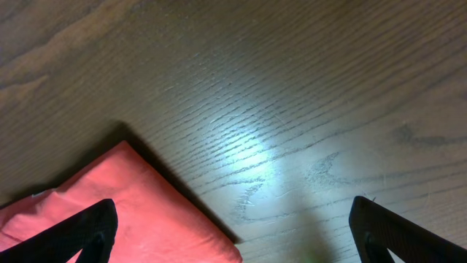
Q: Does the red fabric @ <168, 233> appear on the right-hand side relative to the gripper? Reply YES or NO.
A: NO.
Q: Compute the up-down displacement of the red fabric @ <168, 233> from the gripper's pointing axis in the gripper frame. Tell me briefly.
A: Offset is 5.4 in down.
Q: Would the red fabric @ <168, 233> remain out ahead of the end effector after it moves 10 in forward? Reply YES or NO.
A: NO.
